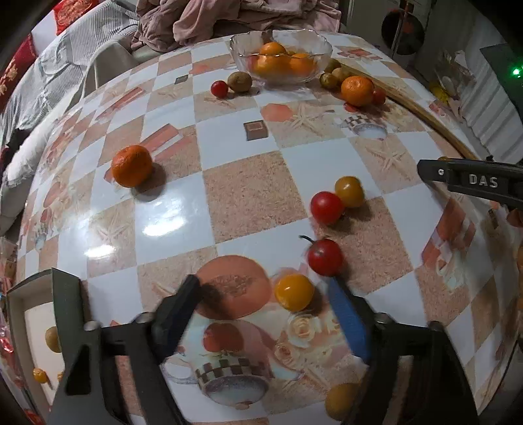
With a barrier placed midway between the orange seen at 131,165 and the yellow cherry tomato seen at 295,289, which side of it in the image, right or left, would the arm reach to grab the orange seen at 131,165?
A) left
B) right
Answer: A) left
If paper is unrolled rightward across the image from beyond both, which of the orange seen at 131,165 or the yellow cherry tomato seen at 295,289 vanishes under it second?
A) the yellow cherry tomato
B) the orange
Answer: A) the yellow cherry tomato
